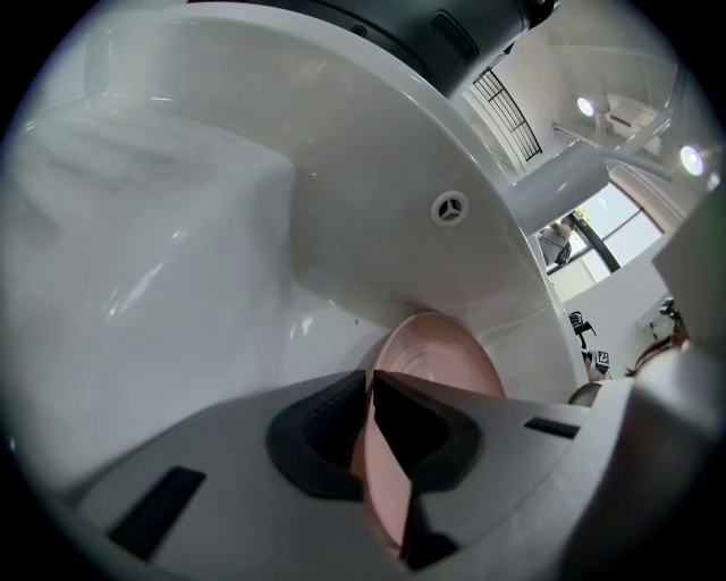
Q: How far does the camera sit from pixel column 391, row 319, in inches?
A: Around 6.9 inches.
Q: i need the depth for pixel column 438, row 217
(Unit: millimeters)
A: Around 109 millimeters.
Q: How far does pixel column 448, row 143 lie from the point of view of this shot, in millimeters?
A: Depth: 74 millimeters.
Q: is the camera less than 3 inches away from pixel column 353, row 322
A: no
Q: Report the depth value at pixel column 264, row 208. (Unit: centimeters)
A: That's 7.1 centimeters.
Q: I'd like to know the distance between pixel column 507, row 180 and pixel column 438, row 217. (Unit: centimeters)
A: approx 14.4 centimeters
